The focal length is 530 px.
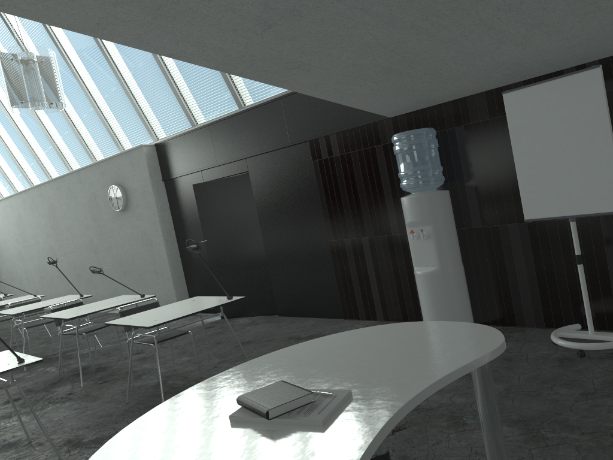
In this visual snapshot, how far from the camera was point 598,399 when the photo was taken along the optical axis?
294cm

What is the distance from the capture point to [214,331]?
6328 mm

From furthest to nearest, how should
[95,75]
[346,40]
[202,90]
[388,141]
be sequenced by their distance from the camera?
[95,75] > [202,90] > [388,141] > [346,40]

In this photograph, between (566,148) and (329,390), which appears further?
(566,148)

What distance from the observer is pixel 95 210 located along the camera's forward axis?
8.93 meters

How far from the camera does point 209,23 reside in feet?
9.48

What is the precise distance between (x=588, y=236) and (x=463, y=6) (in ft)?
6.93

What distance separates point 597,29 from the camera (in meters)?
3.25

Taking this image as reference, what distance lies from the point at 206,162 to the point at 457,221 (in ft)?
11.8

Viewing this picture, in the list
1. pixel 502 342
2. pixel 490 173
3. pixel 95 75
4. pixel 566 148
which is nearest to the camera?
pixel 502 342

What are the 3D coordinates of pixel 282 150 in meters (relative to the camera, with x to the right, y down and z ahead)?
(-0.27, -0.90, 6.03)

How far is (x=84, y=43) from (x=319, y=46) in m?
5.58

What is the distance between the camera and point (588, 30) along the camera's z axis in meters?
3.27

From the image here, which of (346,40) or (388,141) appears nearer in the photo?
(346,40)

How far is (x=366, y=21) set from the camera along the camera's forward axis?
117 inches

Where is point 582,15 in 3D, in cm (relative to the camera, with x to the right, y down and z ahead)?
(159, -123, 305)

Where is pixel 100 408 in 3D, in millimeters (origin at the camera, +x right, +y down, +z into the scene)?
(-1621, 1408, 4184)

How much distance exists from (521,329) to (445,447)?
205 centimetres

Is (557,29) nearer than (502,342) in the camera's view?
No

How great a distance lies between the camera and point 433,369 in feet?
5.53

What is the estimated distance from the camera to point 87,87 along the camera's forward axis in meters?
8.06

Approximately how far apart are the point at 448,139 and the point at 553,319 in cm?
172

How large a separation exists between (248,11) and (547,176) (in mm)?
2345
